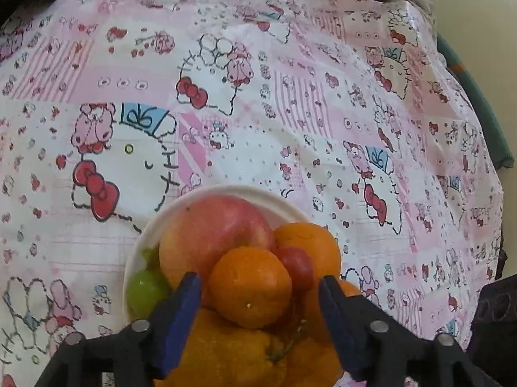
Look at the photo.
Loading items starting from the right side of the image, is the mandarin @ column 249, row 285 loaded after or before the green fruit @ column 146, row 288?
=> before
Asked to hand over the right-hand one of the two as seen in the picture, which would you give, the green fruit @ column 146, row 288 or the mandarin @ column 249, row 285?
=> the mandarin
